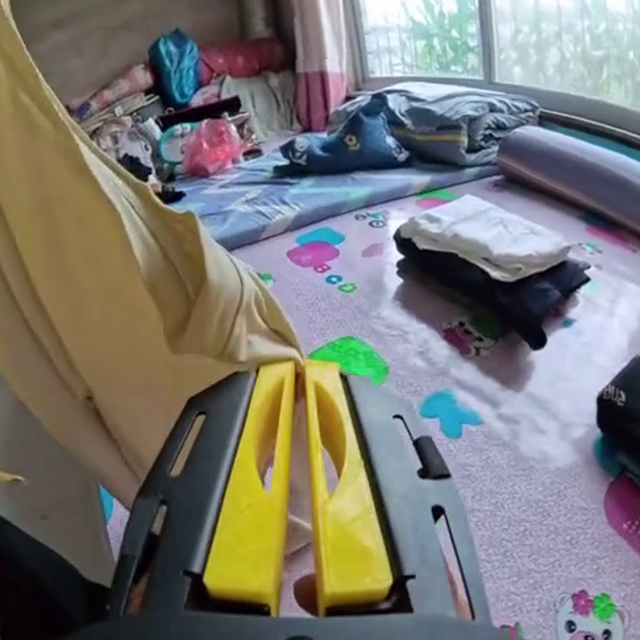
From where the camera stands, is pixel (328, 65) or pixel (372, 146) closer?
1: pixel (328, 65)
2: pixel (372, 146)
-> 2
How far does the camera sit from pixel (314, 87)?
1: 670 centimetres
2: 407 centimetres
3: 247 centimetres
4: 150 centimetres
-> 3
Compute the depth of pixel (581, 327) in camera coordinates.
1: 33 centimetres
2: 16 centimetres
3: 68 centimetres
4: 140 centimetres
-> 3
